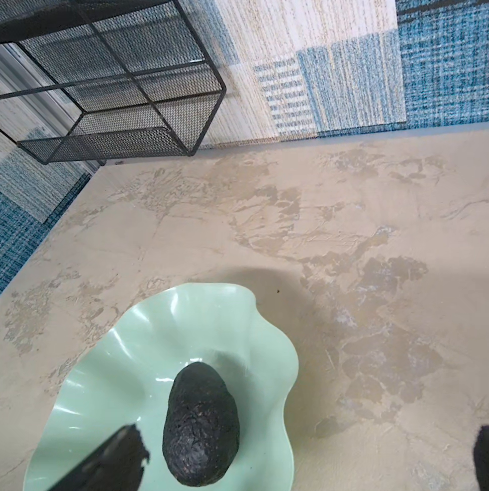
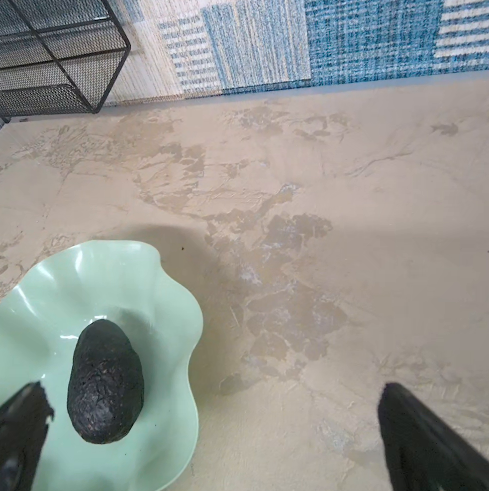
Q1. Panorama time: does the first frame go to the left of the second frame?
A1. yes

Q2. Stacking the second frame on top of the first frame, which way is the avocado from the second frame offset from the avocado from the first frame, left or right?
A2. left

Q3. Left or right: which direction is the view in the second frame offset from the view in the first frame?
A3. right

